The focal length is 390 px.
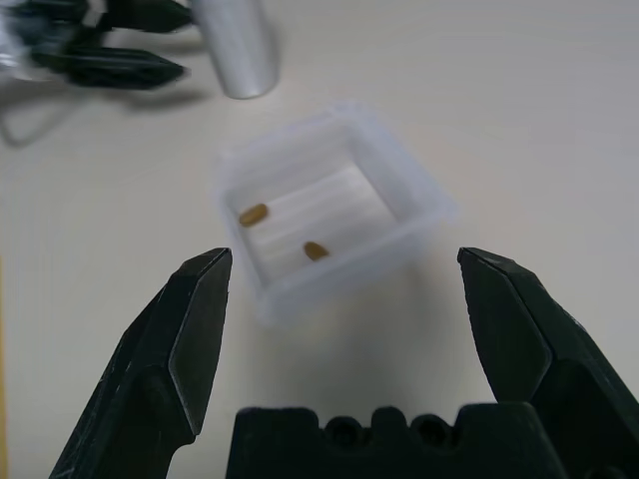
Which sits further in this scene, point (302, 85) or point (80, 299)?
point (302, 85)

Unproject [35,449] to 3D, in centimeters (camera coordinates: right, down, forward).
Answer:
(-13.0, 9.9, 18.4)

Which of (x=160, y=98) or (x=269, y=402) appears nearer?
(x=269, y=402)

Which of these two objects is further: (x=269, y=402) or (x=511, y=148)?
(x=511, y=148)

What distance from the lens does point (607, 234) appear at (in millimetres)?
205

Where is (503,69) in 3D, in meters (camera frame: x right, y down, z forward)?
(0.148, -0.132, 0.301)

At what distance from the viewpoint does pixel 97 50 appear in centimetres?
29.1

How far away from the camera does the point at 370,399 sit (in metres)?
0.18

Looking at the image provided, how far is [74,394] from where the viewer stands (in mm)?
199

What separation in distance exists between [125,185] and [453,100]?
9.94 inches

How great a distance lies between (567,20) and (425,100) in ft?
0.51

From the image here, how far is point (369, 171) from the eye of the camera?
0.837ft

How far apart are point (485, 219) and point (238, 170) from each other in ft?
0.51

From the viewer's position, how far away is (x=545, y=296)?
0.09 meters

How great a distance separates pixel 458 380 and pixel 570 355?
111 millimetres

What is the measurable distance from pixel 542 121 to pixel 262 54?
0.708ft

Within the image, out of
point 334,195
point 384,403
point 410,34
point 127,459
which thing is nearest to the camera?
point 127,459

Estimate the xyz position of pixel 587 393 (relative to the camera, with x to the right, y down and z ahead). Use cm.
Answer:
(5.1, 2.8, 7.1)

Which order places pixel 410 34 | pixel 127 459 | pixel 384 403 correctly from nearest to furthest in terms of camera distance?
1. pixel 127 459
2. pixel 384 403
3. pixel 410 34

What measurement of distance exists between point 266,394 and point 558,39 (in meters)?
0.35

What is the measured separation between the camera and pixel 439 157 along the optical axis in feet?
0.83

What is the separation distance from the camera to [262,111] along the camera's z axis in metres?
0.32

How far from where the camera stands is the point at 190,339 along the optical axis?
91 mm
